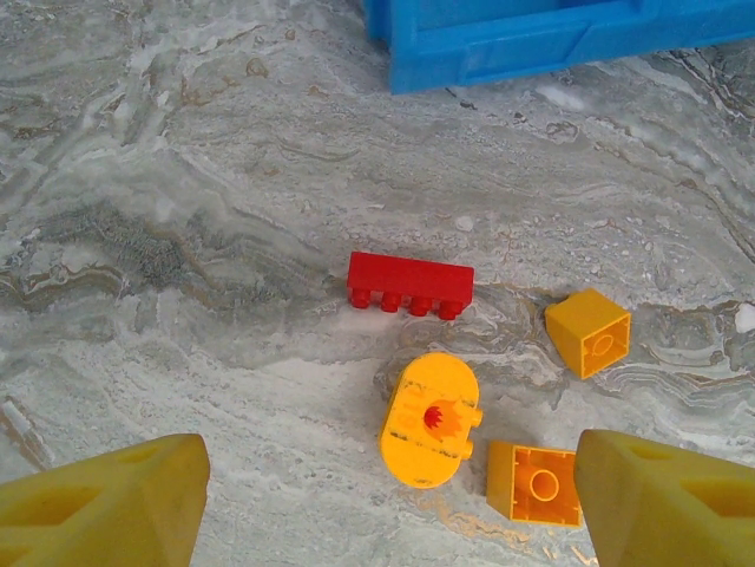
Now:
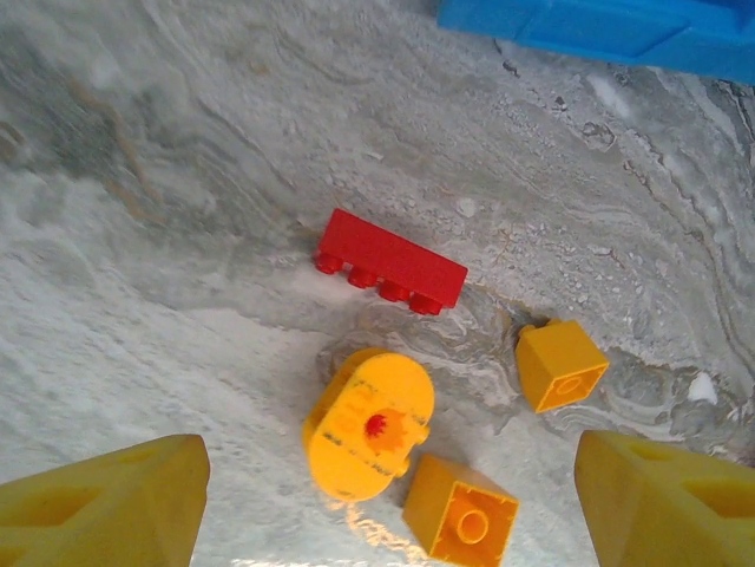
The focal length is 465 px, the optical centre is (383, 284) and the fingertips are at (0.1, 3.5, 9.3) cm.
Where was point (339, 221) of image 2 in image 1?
[357, 260]
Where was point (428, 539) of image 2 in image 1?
[508, 507]
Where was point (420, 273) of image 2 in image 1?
[436, 283]
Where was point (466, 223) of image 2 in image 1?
[468, 236]
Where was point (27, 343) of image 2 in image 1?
[151, 422]
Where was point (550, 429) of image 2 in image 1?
[605, 393]
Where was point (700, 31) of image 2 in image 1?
[603, 25]
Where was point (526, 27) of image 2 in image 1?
[461, 71]
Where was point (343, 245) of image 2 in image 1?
[366, 278]
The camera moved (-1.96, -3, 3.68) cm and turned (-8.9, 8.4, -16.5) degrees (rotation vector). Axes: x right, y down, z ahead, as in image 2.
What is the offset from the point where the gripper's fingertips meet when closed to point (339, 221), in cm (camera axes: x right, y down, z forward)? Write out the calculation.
Match in image 1: (357, 260)
Lens distortion: small
Corrected for the turn = (357, 260) rotated by (8.9, -8.4, 16.5) degrees = (306, 169)
Shift in y = 169 - 221 = -52 px
Pixels from centre = 169 - 284 = -115 px
Depth = (focal length * move down - pixels from centre * move ahead) / shift = (465 * (-3) - (-115) * 3.68) / (-52) = (-1395 - (-423.2)) / (-52) = -971.8 / (-52) = 18.7 cm
Right of the camera = (x - centre x) * depth / focal length = (339 - 383) * 18.7 / 465 = -1.8 cm
Down from the camera = (y - centre y) * depth / focal length = (221 - 284) * 18.7 / 465 = -2.5 cm
Offset = (right, down, depth) - fingertips = (-1.8, -2.5, 18.7) - (0.1, 3.5, 9.3) = (-1.9, -6.0, 9.4) cm
Would closing now pinch that exact spot? no
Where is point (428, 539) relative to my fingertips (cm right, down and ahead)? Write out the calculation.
Match in image 1: (508, 507)
Lens distortion: small
Corrected for the turn = (508, 507) rotated by (8.9, -8.4, 16.5) degrees = (380, 436)
Shift in y = 436 - 539 = -103 px
Pixels from centre = 436 - 284 = 152 px
Depth = (focal length * move down - pixels from centre * move ahead) / shift = (465 * (-3) - 152 * 3.68) / (-103) = (-1395 - 559.36) / (-103) = -1954.36 / (-103) = 19.0 cm
Right of the camera = (x - centre x) * depth / focal length = (428 - 383) * 19.0 / 465 = 1.8 cm
Down from the camera = (y - centre y) * depth / focal length = (539 - 284) * 19.0 / 465 = 10.4 cm
Offset = (right, down, depth) - fingertips = (1.8, 10.4, 19.0) - (0.1, 3.5, 9.3) = (1.7, 6.9, 9.7) cm
Would closing now pinch that exact spot? no
